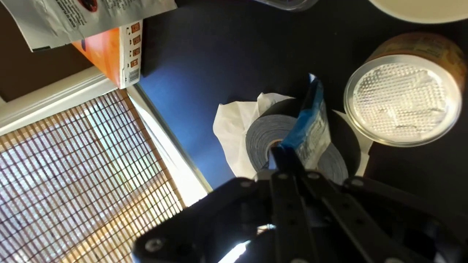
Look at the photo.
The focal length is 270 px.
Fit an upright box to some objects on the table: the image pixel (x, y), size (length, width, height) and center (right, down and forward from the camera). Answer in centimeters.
1. round tin can: [408, 92]; [8.6, 8.2, 6.2]; [15.7, -4.1, 24.4] cm

